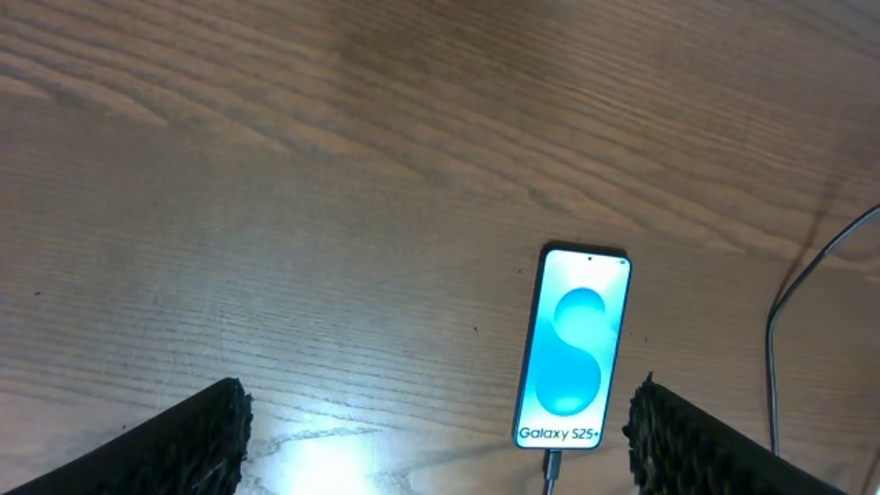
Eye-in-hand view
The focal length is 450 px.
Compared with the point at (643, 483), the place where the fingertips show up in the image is higher.
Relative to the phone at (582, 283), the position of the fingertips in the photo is lower.
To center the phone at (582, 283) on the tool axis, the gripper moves 4.1 inches right and 3.9 inches down.
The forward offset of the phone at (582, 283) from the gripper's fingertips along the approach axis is 8.6 inches.
